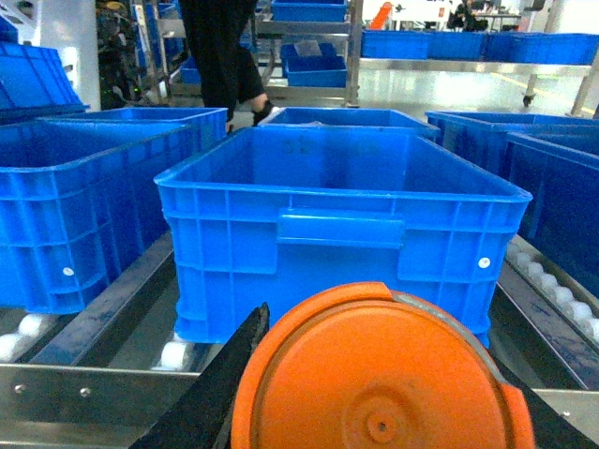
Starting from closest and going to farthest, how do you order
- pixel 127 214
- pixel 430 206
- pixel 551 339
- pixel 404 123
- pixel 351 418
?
pixel 351 418 → pixel 430 206 → pixel 551 339 → pixel 127 214 → pixel 404 123

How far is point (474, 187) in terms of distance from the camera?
39.4 centimetres

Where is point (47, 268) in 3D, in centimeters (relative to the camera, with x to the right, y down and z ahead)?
(-26.1, 4.6, 39.2)

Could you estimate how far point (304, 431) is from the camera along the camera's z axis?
0.199 ft

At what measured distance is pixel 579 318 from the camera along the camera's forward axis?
0.41 meters

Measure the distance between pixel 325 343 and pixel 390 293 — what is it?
15mm

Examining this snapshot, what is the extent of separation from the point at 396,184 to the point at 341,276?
0.43 metres

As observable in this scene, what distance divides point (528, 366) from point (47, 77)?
4.149 feet

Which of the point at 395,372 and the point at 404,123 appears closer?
the point at 395,372

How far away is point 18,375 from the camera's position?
1.061 ft

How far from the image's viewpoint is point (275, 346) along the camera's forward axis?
69 millimetres

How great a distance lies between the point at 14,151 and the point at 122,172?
374 millimetres

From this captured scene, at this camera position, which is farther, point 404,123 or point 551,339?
point 404,123

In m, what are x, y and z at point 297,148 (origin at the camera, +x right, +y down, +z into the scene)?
(-0.003, -0.141, 0.707)

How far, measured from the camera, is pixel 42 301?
16.09 inches

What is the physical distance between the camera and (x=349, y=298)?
6.9cm

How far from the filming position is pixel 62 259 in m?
0.39

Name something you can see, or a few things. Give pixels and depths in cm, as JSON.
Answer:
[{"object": "open blue crate", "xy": [342, 224], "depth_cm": 30.3}, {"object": "orange cap", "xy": [376, 374], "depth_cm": 6.2}]
